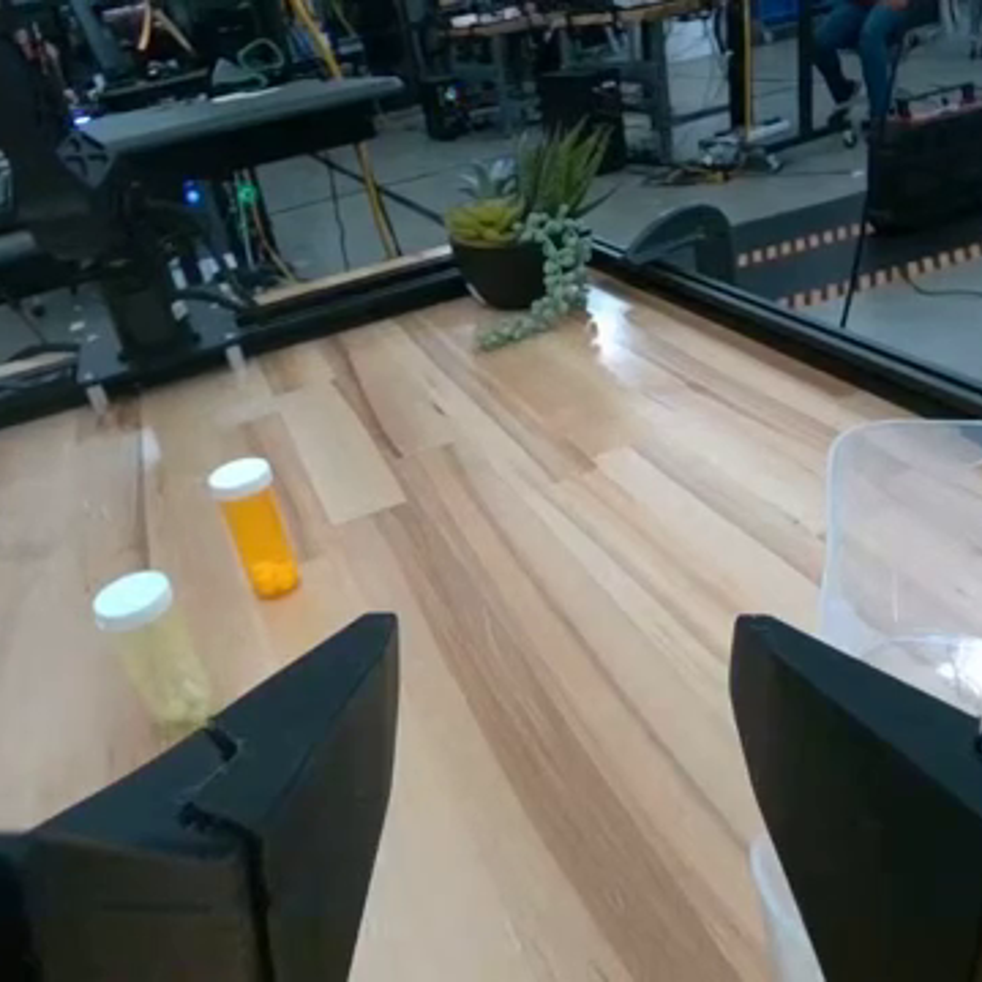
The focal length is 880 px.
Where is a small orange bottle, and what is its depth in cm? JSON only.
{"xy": [241, 481], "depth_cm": 37.5}
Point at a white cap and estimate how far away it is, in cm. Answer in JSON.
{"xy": [132, 601], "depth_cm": 30.3}
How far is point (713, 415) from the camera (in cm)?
48.6
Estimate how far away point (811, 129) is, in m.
4.640
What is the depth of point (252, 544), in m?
0.389
